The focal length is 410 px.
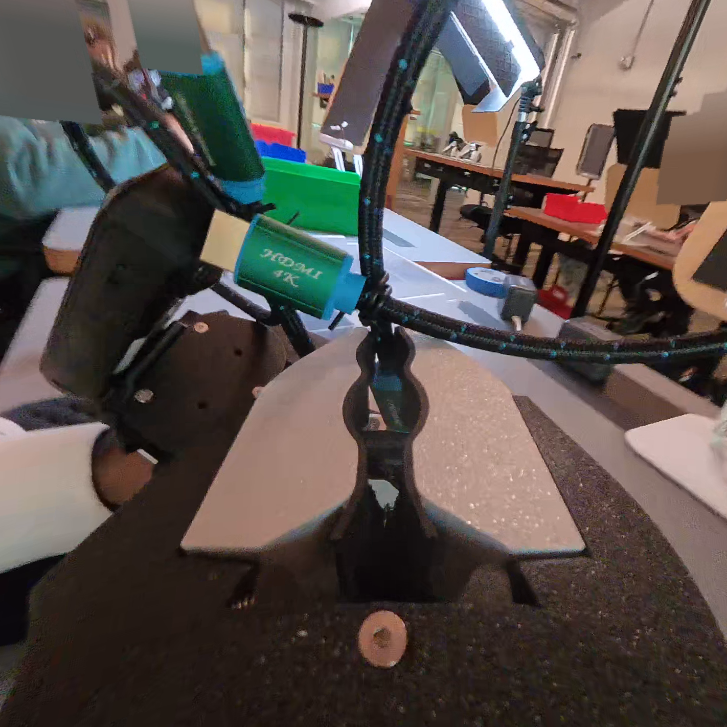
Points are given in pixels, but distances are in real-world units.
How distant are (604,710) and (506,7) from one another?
92.9cm

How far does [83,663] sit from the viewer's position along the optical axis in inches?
2.13

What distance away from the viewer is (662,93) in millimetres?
1207

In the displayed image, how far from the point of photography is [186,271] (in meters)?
0.116

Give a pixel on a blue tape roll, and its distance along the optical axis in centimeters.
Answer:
[486,277], 78.0 centimeters

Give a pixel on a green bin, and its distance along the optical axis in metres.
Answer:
(313,203), 0.810 metres

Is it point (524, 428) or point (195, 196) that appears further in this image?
point (195, 196)

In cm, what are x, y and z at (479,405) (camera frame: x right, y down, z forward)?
(2.7, 0.9, 9.2)

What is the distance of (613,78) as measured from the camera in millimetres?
4445

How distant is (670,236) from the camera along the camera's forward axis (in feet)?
5.988

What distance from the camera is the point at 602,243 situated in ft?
4.729

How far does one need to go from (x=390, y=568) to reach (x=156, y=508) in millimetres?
205

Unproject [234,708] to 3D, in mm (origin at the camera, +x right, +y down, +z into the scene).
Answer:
(-14, 37, 46)

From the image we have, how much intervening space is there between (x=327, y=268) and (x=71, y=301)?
0.262 feet

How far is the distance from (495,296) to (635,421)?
375 millimetres

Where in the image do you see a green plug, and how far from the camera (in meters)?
[292, 272], 0.106 meters

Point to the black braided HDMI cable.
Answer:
[563,344]

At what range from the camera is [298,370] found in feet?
0.344

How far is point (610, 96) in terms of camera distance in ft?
14.748

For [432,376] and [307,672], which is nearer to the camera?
[307,672]

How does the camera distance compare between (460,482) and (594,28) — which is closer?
(460,482)
